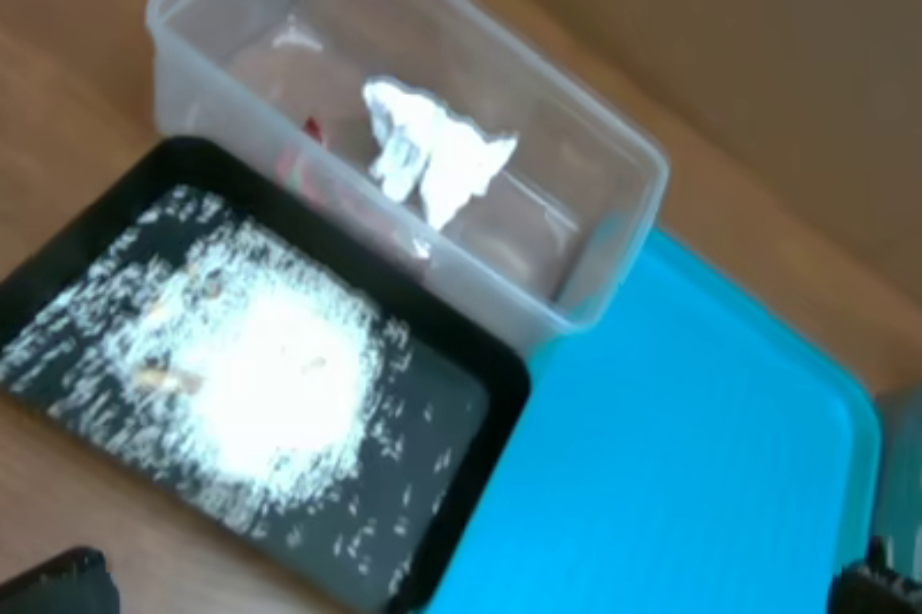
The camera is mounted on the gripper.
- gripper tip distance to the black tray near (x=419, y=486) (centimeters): 37.2
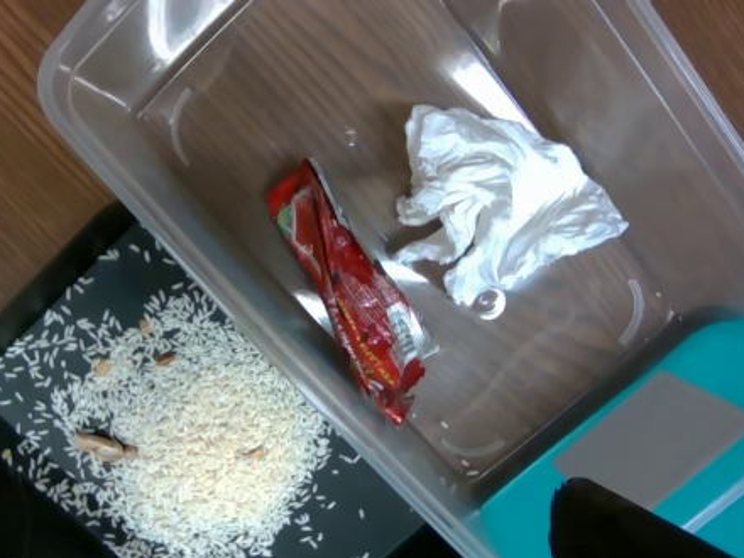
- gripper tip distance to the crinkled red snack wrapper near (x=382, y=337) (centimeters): 20.2
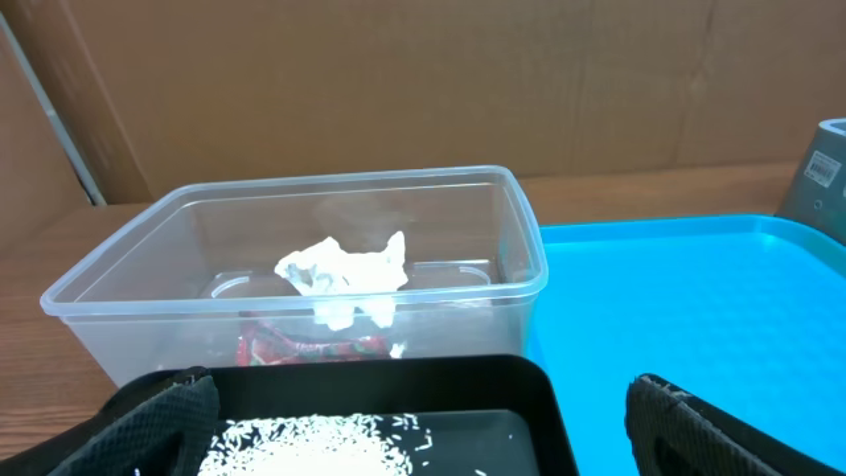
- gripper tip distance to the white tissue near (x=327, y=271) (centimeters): 26.3
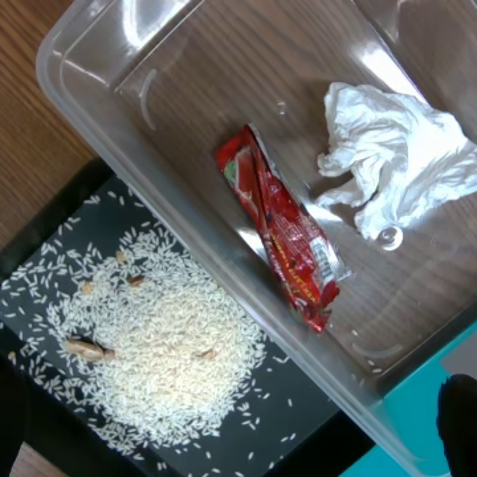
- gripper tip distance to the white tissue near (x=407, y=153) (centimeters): 19.9
